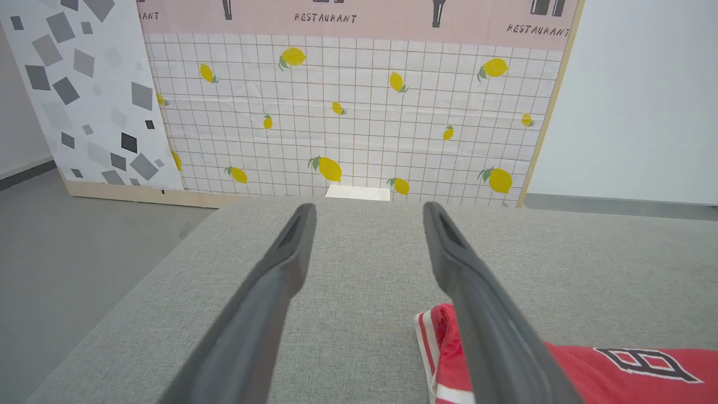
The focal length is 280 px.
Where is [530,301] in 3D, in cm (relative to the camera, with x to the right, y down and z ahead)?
(16.8, 10.7, 26.2)

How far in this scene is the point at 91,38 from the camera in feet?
2.68

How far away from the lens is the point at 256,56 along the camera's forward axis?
32.27 inches

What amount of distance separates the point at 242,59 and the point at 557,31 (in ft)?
2.99

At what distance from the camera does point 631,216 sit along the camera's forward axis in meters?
0.45

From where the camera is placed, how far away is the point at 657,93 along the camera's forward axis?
928 mm

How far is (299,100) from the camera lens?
2.860ft

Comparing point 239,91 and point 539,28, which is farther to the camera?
point 239,91

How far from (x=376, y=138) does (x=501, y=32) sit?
0.46 metres

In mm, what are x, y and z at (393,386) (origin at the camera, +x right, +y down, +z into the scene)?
(26, 143, 197)

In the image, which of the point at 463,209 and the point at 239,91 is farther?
the point at 239,91

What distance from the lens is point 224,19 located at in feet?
2.55

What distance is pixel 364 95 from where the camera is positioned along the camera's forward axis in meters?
0.85

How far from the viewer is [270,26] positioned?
2.555 feet

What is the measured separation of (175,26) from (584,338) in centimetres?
112.4

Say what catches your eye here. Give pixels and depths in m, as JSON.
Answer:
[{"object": "garment", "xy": [589, 365], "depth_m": 0.200}, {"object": "lemon-patterned partition", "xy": [348, 111], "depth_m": 0.875}]

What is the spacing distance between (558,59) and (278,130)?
878 millimetres

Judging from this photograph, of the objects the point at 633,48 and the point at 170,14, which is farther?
the point at 633,48
